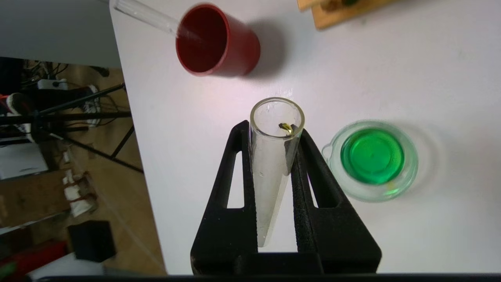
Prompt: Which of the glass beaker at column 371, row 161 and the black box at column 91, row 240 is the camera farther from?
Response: The black box

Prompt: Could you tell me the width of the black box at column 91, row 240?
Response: 13.9 inches

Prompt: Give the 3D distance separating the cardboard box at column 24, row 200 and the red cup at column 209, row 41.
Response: 91.3 inches

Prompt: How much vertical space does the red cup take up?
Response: 3.7 inches

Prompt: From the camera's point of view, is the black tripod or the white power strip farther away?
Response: The white power strip

